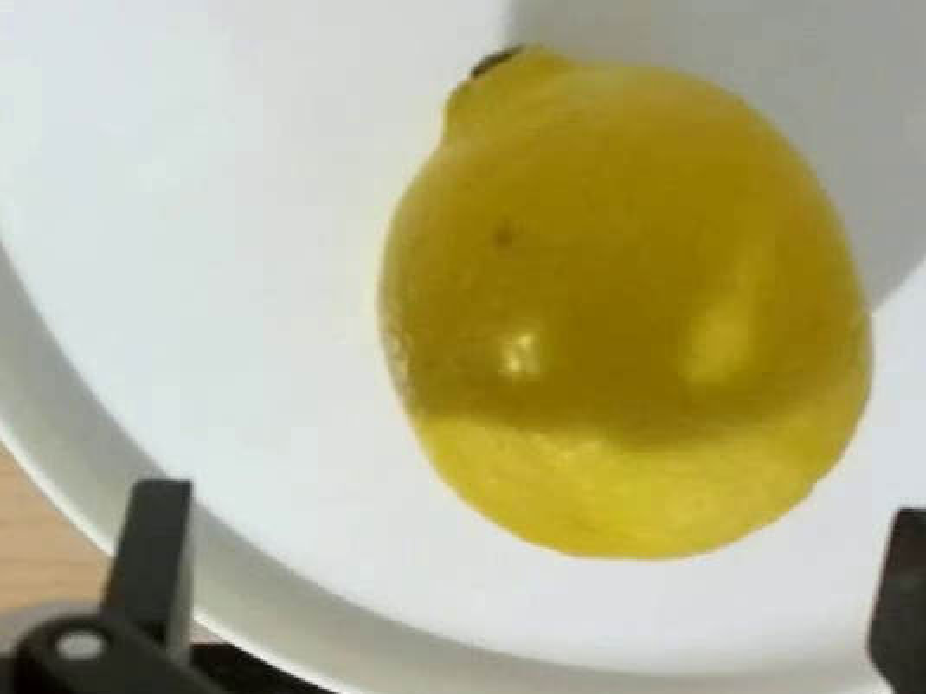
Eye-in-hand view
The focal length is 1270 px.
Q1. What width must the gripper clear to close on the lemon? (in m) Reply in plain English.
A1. Around 0.065 m across.

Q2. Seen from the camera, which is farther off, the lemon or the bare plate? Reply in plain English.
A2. That's the bare plate.

